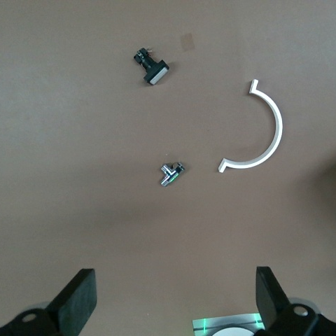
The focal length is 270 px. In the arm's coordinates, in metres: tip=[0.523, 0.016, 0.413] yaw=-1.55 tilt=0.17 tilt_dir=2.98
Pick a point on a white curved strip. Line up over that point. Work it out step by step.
White curved strip: pixel (278, 124)
Where the gripper would land: (195, 149)
Offset right in the picture ≈ 0.166 m
Offset up in the picture ≈ 0.051 m
Picture right, in the arm's axes = (cos(yaw), sin(yaw)) = (cos(-1.55), sin(-1.55)) = (0.021, -1.000)
Picture up, in the arm's axes = (-sin(yaw), cos(yaw)) = (1.000, 0.021)
Move = offset right × picture right + offset up × picture up = 0.166 × (0.021, -1.000) + 0.051 × (1.000, 0.021) = (0.054, -0.165) m
Target = tip + move = (0.523, 0.016) + (0.054, -0.165) = (0.577, -0.149) m
Length of the move = √(0.054² + (-0.165)²) = 0.174 m
Lined up to begin with (within 0.02 m)? 0.174 ≥ 0.02, so no
